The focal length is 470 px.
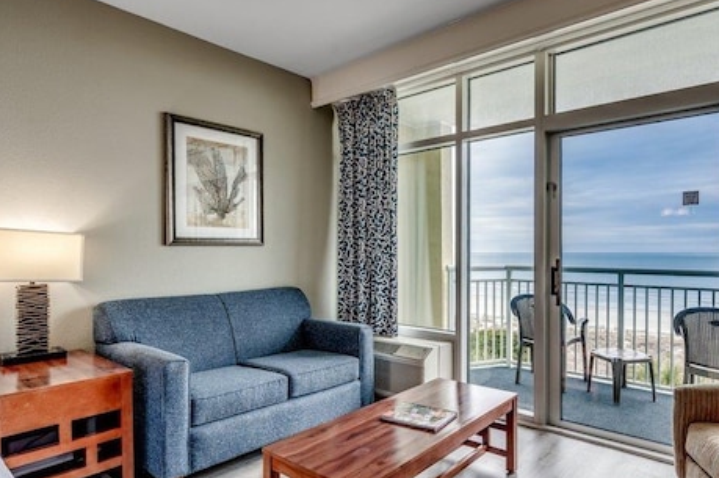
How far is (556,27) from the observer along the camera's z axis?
8.61 ft

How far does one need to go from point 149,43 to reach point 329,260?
2.12 metres

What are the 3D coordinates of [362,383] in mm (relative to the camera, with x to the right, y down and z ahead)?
(34, 1003, 3300)

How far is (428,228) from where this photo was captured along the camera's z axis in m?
3.83

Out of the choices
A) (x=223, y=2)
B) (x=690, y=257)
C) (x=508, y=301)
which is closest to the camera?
(x=690, y=257)

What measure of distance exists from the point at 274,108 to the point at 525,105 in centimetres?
199

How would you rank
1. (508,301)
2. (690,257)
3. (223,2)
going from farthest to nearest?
1. (508,301)
2. (223,2)
3. (690,257)

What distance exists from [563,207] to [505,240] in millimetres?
494

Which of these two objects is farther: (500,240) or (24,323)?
(500,240)

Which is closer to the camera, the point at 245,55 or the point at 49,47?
the point at 49,47

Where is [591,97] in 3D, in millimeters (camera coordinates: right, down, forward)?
(1454, -883, 2792)

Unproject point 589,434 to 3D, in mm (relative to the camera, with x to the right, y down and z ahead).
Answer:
(1425, 1210, 2775)

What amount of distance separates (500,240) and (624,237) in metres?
0.84

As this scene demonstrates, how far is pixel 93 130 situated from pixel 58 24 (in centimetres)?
60

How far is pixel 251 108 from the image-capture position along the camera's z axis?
148 inches

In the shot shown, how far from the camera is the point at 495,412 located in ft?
7.32

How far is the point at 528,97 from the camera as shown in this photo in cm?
310

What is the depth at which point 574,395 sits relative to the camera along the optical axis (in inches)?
120

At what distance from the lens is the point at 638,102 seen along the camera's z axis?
256 centimetres

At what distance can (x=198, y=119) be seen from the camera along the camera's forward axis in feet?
11.2

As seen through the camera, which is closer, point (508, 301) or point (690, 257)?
point (690, 257)

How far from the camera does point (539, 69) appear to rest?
297 centimetres

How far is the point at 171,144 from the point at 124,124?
0.29m
